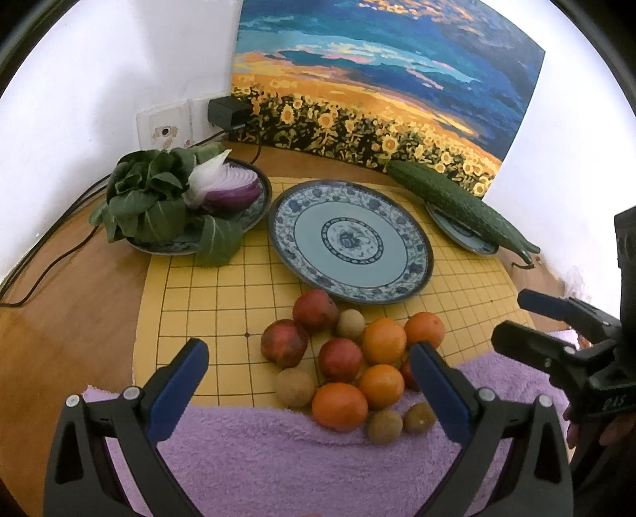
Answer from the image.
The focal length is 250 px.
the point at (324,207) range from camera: 28 cm
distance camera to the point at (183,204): 17 cm
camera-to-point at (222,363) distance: 16 cm
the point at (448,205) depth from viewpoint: 29 cm
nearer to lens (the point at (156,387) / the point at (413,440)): the point at (156,387)
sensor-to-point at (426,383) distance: 9 cm
